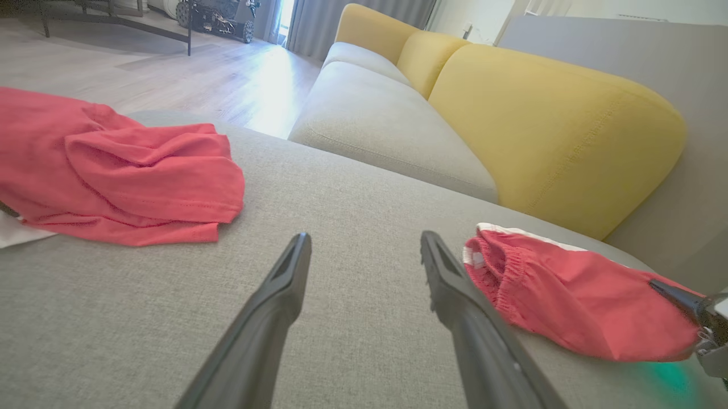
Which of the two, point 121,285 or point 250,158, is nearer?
point 121,285

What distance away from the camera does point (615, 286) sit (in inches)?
12.37

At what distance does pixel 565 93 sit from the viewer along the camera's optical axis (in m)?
0.677

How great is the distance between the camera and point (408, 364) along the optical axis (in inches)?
8.03

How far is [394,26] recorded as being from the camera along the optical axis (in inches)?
96.45

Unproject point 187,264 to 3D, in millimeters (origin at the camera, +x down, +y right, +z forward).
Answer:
(36, -133, 207)

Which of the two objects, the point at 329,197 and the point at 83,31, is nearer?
the point at 329,197

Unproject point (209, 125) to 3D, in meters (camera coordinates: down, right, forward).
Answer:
(-0.085, -0.145, 0.258)

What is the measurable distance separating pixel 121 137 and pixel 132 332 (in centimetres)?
15.2

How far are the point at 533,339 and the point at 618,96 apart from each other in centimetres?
62.7

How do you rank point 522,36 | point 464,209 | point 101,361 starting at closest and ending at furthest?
1. point 101,361
2. point 464,209
3. point 522,36

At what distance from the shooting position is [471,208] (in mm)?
451

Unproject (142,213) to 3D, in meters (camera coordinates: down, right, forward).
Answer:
(-0.002, -0.171, 0.209)

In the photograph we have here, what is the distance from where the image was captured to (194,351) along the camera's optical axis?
0.168 metres

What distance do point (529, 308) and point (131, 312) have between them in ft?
1.028

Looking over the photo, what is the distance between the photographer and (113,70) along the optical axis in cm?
127.7

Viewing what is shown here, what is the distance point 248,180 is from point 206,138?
75mm

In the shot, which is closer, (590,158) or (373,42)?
(590,158)

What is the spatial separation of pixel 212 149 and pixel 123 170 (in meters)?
0.068

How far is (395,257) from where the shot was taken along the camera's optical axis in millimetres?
285

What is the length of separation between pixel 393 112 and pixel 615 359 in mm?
754

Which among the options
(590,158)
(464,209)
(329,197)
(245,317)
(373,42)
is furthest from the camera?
(373,42)

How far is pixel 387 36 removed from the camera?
2481mm
